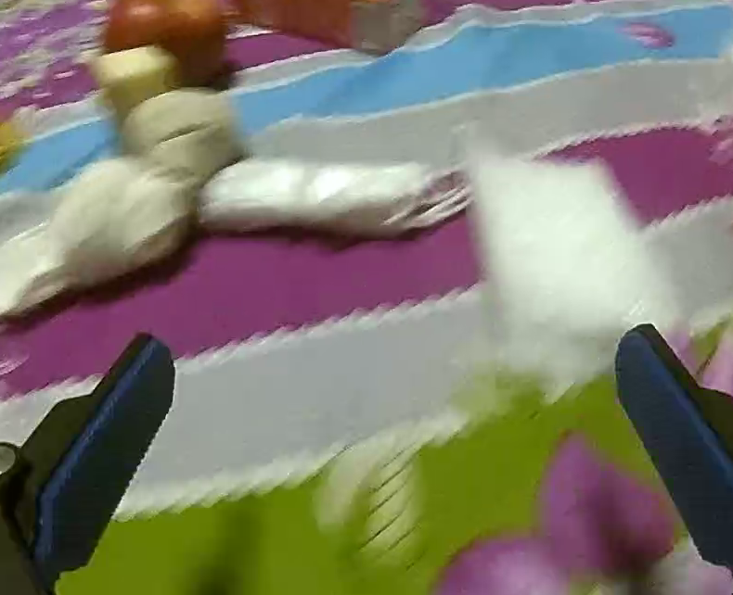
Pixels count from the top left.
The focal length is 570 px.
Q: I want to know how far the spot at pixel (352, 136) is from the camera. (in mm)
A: About 257 mm.
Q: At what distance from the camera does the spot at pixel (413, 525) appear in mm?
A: About 149 mm.
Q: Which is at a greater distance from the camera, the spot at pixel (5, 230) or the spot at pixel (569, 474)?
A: The spot at pixel (5, 230).
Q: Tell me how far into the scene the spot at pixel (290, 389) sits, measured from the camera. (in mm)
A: About 178 mm.
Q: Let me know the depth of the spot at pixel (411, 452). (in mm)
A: About 162 mm.
